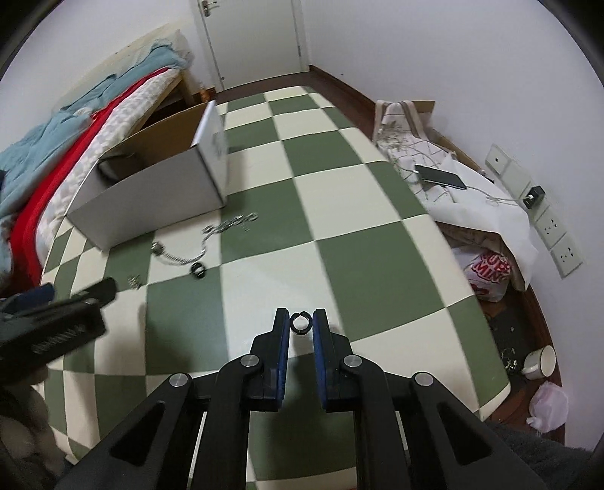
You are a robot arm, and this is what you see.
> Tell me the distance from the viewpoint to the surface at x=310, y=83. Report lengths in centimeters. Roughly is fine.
151 centimeters
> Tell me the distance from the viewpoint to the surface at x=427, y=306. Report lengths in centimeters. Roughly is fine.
14 centimeters
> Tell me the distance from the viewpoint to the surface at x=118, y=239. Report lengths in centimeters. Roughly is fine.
20 centimeters
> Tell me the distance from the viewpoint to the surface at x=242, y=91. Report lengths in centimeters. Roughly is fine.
158 centimeters
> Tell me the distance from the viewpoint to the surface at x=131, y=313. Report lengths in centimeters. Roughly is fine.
16 centimeters
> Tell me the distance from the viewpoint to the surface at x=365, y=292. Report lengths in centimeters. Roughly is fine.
15 centimeters
